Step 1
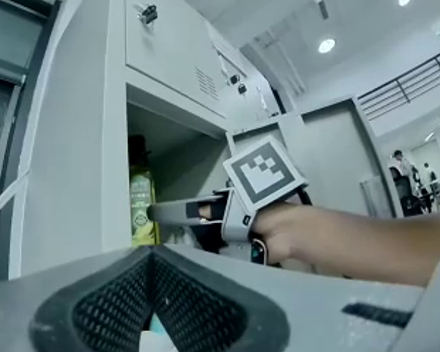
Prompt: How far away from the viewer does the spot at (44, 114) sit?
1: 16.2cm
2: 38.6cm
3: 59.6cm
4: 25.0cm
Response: 2

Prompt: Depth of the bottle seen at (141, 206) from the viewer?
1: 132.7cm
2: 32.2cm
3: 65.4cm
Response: 2

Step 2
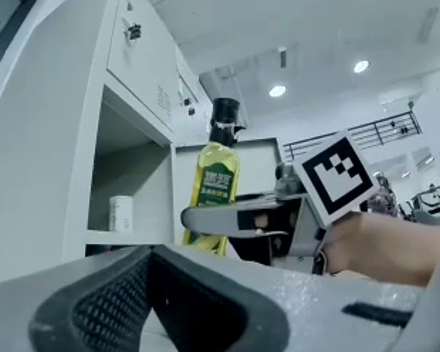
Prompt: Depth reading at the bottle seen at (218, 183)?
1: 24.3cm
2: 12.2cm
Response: 1

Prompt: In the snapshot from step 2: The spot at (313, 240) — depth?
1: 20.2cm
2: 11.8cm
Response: 1

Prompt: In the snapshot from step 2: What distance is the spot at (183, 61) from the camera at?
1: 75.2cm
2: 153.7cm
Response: 1

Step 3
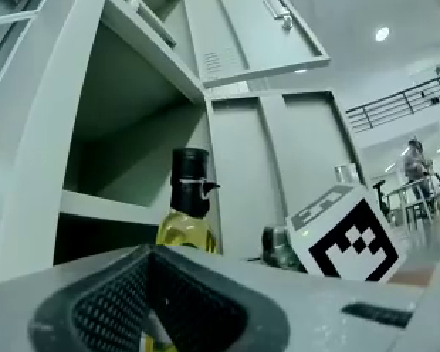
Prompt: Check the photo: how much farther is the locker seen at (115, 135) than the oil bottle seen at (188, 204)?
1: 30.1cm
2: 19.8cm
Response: 1

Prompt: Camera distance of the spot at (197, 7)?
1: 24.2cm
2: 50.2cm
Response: 2

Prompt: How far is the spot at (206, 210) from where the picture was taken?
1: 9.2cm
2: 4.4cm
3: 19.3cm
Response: 3

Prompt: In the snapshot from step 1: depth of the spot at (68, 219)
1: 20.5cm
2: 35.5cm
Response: 1

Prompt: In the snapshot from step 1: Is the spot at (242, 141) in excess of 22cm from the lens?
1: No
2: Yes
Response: 2

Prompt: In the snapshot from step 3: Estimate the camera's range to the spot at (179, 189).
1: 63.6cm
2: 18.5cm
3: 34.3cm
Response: 2

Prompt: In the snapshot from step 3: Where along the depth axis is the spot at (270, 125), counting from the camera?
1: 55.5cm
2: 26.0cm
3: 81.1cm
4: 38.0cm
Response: 4

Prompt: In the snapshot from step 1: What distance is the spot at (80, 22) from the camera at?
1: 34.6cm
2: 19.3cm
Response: 1

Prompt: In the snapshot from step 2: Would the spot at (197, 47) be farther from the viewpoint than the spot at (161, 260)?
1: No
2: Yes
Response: 2

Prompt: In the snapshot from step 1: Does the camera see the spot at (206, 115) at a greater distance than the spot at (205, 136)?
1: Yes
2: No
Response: 2

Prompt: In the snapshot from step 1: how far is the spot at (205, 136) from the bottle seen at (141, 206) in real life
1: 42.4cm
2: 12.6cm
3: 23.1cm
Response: 3

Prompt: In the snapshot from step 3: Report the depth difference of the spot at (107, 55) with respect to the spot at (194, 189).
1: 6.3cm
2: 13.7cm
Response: 1

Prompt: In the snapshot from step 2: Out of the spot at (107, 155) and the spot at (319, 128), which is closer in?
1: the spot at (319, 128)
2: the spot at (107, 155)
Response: 2

